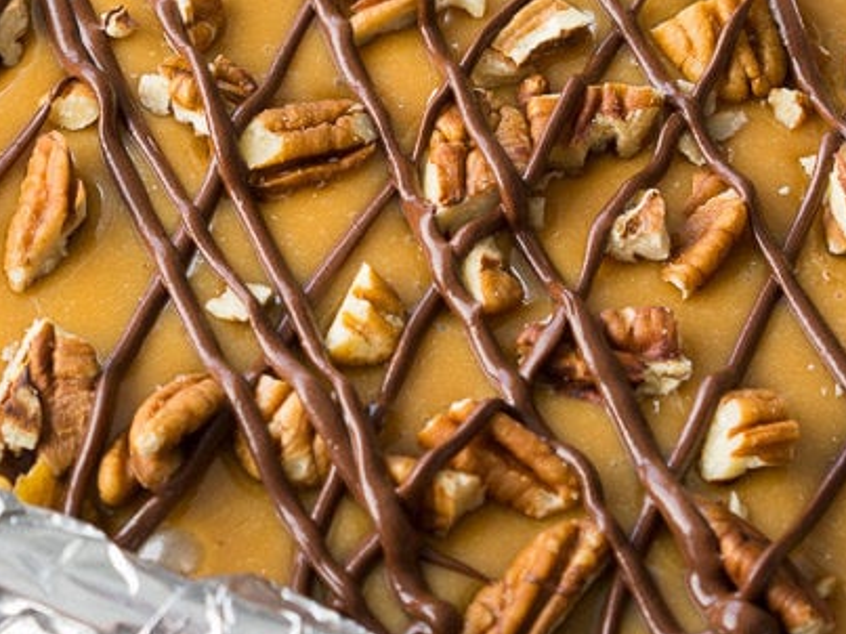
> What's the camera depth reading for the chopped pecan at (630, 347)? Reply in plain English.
The chopped pecan at (630, 347) appears at a camera distance of 0.462 meters.
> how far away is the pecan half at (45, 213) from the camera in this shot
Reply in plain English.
Seen from the camera, the pecan half at (45, 213) lies at a depth of 0.470 meters.
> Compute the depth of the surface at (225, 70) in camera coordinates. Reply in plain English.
The depth of the surface at (225, 70) is 0.483 meters.
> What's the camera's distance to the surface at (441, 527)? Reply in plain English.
The photo places the surface at (441, 527) at a depth of 0.450 meters.
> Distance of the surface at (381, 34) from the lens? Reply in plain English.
The surface at (381, 34) is at a depth of 0.488 meters.
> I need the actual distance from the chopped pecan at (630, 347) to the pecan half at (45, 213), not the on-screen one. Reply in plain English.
The distance separating the chopped pecan at (630, 347) and the pecan half at (45, 213) is roughly 0.082 meters.
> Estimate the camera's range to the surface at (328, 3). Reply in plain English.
The z-distance from the camera to the surface at (328, 3) is 0.489 meters.
